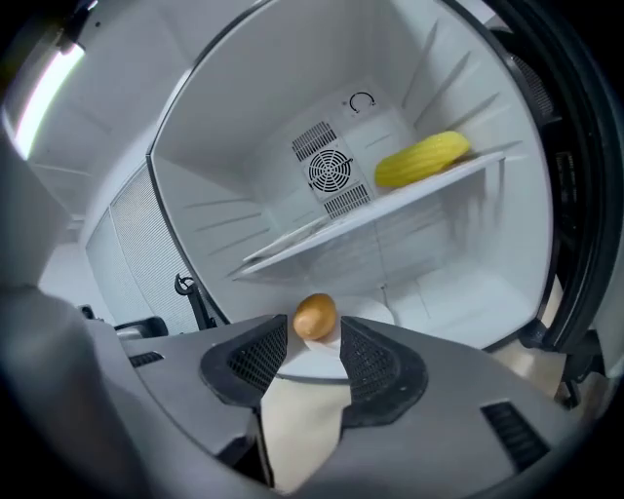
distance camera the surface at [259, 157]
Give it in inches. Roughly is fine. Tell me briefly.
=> Maybe 11 in.
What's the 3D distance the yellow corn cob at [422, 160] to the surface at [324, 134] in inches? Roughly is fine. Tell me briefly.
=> 8 in or so.
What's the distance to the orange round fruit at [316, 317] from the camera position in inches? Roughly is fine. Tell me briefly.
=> 8 in from the camera.
